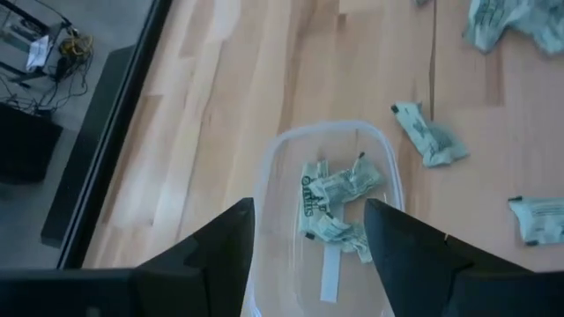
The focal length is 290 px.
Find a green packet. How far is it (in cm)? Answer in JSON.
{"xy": [441, 149], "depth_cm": 19.7}
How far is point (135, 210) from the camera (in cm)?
31.9
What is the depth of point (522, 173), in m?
0.177
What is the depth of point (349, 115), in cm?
24.2
